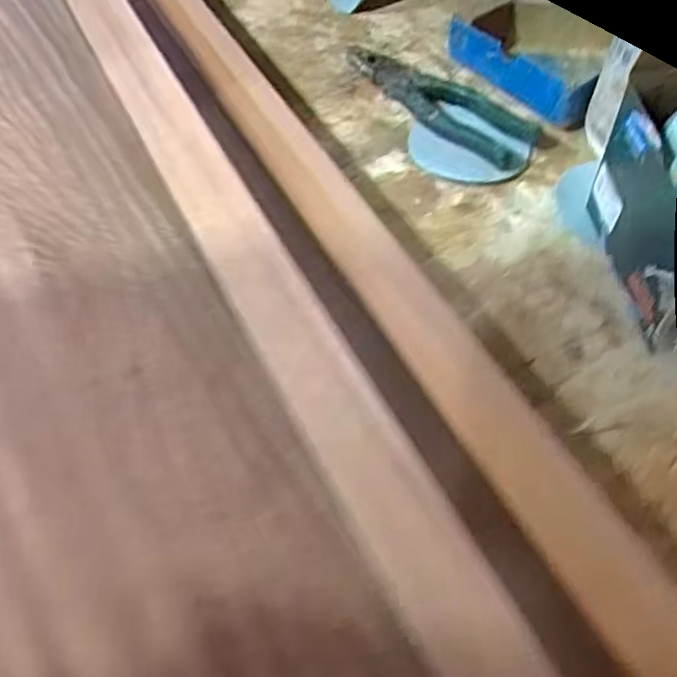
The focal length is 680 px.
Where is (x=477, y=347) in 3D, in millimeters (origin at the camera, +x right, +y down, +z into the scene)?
(93, 6, 453)

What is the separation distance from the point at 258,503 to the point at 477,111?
1.301ft

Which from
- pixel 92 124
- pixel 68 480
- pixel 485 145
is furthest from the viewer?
pixel 485 145

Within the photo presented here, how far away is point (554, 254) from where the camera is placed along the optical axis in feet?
1.660

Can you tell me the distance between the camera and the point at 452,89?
1.935 ft

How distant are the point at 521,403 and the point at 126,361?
0.797ft

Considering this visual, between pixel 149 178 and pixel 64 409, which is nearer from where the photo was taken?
pixel 64 409

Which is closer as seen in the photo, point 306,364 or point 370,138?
point 306,364

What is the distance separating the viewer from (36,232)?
43.6 centimetres

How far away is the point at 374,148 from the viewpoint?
56.8cm

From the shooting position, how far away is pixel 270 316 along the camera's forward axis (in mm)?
397

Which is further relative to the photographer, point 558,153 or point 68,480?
point 558,153

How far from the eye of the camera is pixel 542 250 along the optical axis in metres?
0.509

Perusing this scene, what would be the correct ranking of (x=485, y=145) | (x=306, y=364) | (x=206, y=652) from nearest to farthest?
(x=206, y=652) → (x=306, y=364) → (x=485, y=145)

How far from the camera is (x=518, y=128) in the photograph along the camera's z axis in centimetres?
56.7

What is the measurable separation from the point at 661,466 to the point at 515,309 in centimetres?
13.6

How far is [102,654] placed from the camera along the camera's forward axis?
0.976ft

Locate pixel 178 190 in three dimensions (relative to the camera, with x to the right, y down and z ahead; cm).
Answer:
(-10.5, -9.7, 44.7)

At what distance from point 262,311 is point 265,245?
0.164ft

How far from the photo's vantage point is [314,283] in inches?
16.17

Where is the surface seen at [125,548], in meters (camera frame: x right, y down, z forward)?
(-0.101, 0.100, 0.323)

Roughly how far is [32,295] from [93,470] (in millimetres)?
128

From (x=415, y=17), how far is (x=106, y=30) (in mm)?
335
